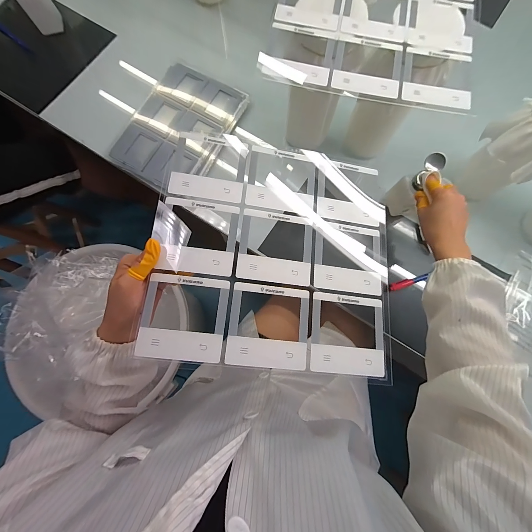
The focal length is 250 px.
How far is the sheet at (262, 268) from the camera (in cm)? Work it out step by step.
Edge pixels: (151, 275), (388, 275)
Real size: about 28.7 cm
Size in the image = 388 - 151 = 237 px
Distance from the camera = focal length * real size / size in the image = 250 * 28.7 / 237 = 30.3 cm
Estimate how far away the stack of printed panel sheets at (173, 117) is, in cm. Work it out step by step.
Edge pixels: (210, 77), (146, 182)
Real size: about 28.4 cm
Size in the image = sqrt((210 - 146)^2 + (182 - 77)^2) = 123 px
Distance from the camera = focal length * real size / size in the image = 250 * 28.4 / 123 = 57.7 cm
